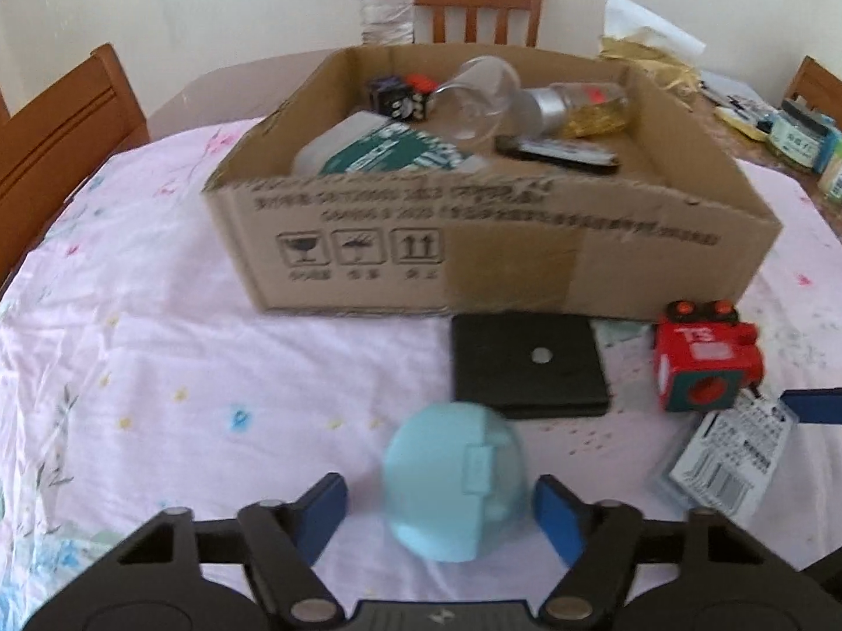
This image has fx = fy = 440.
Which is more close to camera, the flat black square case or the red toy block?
Weighing the flat black square case against the red toy block for camera distance, the nearer is the red toy block.
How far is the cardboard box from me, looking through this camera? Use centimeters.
By my estimate, the cardboard box is 17.5 cm from the camera.
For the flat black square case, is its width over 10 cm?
Nope
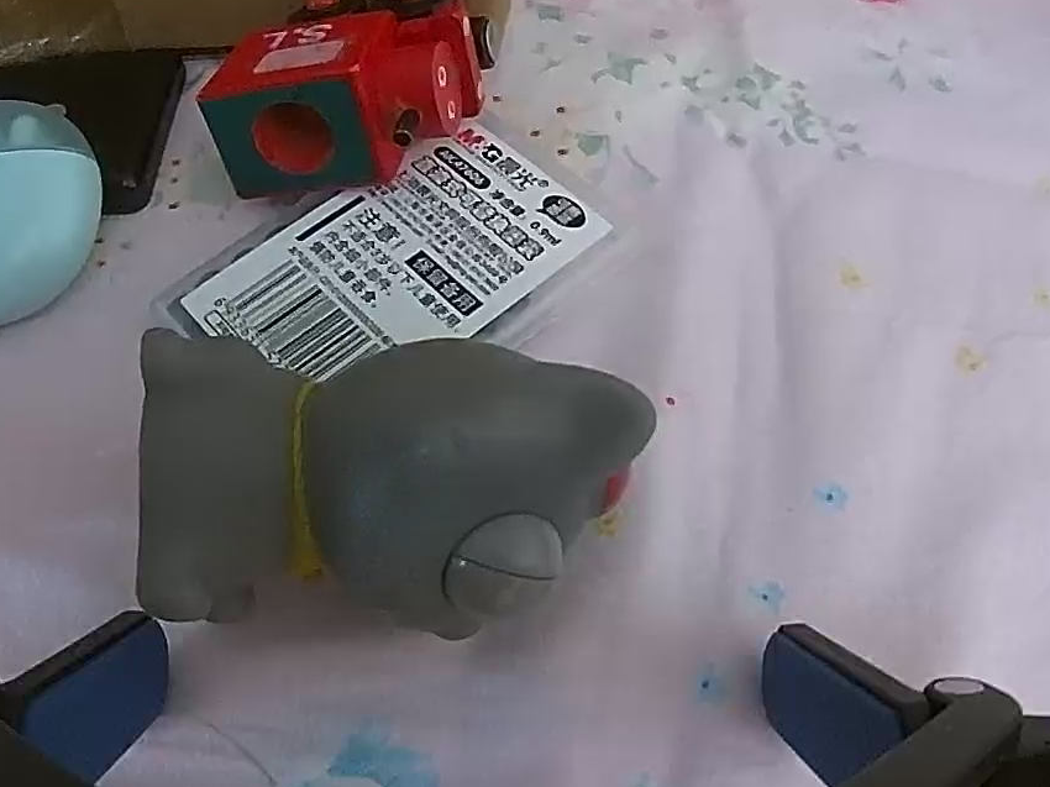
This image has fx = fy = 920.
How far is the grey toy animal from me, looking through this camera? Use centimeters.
By my estimate, the grey toy animal is 11.9 cm from the camera.
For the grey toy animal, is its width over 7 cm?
Nope
